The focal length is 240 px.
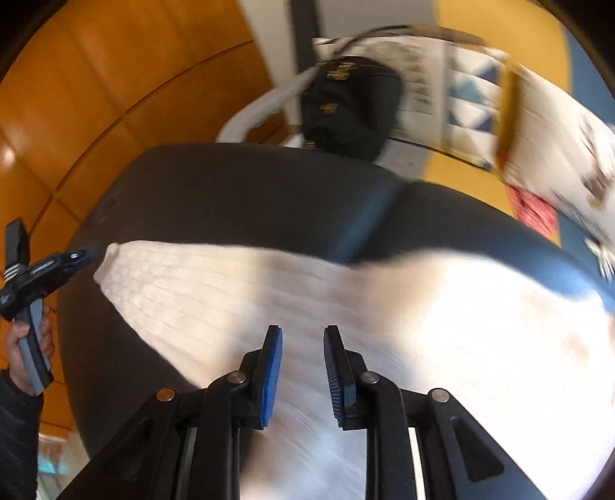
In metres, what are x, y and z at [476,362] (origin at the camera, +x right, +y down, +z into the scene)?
(0.112, 0.059, 0.114)

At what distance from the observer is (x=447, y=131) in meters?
0.389

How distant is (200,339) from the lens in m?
0.187

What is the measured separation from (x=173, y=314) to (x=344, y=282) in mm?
166

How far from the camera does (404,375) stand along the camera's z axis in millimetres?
127

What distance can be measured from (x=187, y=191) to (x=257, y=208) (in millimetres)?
154

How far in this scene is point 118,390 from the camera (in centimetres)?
18.4

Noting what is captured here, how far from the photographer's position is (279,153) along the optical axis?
29.8 centimetres

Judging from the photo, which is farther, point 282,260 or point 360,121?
point 360,121

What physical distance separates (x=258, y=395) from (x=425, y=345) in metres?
0.112

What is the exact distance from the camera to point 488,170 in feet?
1.315

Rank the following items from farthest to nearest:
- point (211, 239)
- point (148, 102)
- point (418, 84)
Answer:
point (148, 102) → point (418, 84) → point (211, 239)

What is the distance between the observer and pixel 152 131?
641 millimetres

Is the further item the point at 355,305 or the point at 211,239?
the point at 211,239

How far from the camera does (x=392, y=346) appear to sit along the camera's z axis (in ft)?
0.456

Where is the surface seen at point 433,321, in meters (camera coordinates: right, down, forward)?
(0.086, 0.034, 0.137)

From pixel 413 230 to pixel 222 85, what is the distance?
40.64 inches

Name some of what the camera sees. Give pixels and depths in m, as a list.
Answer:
- cream knit sweater [423, 327]: 0.138 m
